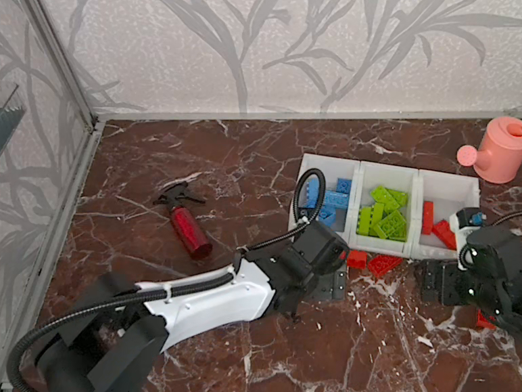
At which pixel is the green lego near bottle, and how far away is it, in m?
(365, 214), 1.017 m
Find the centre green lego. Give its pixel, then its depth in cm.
(394, 226), 98.2 cm
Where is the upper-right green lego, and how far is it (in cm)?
(381, 194), 105.8 cm
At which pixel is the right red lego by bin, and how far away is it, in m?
(379, 266), 0.953 m
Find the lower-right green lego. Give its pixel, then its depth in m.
(378, 229), 0.968 m
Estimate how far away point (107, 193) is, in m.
1.09
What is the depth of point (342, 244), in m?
0.71
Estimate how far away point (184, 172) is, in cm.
113.0
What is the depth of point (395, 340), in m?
0.88
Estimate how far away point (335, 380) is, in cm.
83.8
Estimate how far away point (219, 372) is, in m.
0.85
